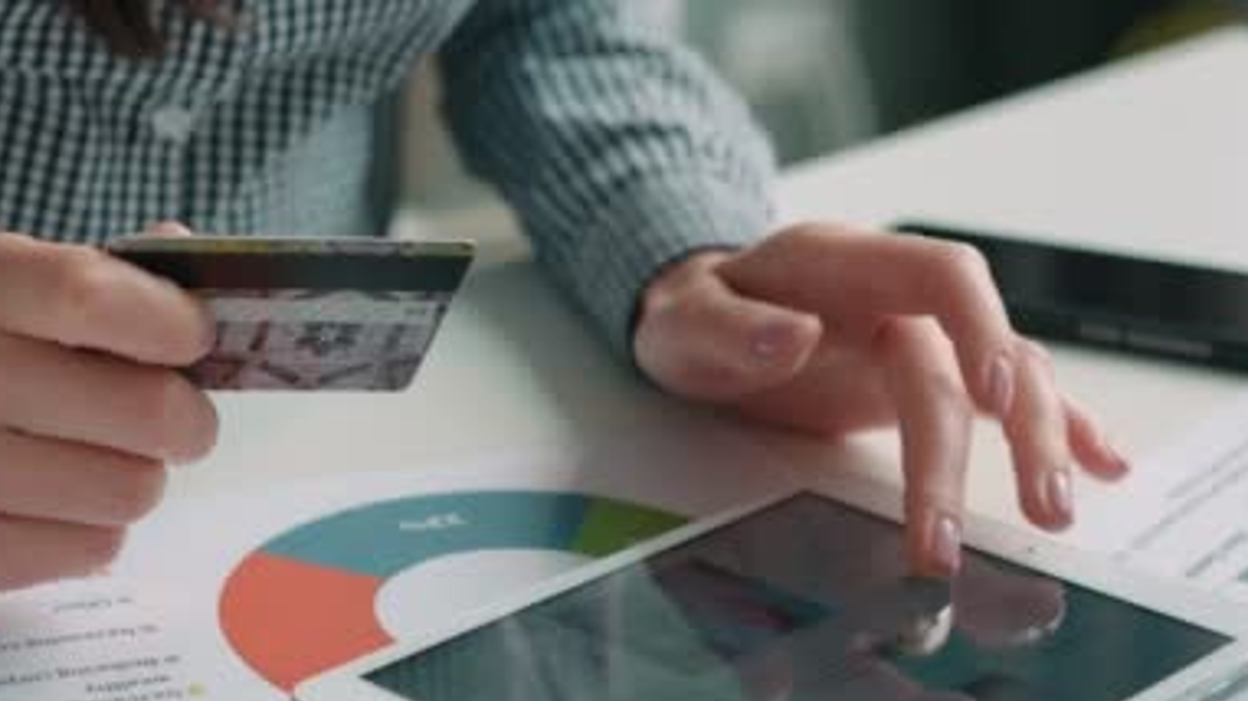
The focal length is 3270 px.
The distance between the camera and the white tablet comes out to 73.9 centimeters.
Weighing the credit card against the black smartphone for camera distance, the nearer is the credit card.
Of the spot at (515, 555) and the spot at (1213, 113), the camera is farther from the spot at (1213, 113).
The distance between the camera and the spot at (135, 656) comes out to 76.8 centimeters.
